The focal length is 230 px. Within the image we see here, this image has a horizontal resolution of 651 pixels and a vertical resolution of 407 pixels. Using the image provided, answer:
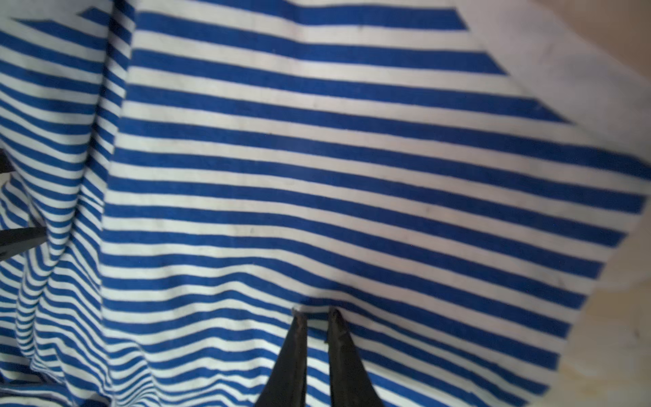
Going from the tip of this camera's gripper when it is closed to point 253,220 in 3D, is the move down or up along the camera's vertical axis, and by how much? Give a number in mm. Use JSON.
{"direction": "up", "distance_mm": 41}

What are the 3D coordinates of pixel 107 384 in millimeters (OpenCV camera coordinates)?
(-149, 128, 163)

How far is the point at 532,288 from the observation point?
2.85 inches

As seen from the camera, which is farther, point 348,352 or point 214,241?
point 214,241

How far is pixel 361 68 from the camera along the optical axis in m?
0.070

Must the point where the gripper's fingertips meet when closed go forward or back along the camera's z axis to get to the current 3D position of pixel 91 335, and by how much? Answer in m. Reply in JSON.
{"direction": "forward", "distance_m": 0.052}

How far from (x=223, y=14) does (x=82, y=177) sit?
0.107 metres

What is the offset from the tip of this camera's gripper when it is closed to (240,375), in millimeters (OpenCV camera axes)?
(-35, 31, 15)

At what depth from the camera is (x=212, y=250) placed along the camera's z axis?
0.302 ft

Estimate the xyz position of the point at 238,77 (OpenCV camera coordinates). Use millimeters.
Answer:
(-25, -34, 72)

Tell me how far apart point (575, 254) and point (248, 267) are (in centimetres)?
10.9

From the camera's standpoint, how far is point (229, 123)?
0.254 ft

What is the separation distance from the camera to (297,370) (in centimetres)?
6.5

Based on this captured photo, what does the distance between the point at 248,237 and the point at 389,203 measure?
0.054 meters

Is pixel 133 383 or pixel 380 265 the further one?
pixel 133 383

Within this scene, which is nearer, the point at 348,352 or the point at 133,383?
the point at 348,352

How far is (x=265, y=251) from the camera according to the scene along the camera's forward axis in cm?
9.0

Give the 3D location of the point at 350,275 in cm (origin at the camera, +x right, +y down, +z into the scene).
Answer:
(1.3, 2.9, 8.6)

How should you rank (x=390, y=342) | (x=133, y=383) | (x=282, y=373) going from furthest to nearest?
(x=133, y=383) > (x=390, y=342) > (x=282, y=373)

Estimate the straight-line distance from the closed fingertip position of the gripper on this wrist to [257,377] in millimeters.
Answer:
41

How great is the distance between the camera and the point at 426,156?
7.0 centimetres

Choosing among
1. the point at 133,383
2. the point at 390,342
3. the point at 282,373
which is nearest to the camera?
the point at 282,373

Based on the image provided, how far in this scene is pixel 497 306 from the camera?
75mm

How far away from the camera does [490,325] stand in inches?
3.00

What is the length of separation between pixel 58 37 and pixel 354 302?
13.7 cm

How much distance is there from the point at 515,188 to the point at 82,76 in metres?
0.153

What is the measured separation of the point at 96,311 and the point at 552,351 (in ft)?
0.730
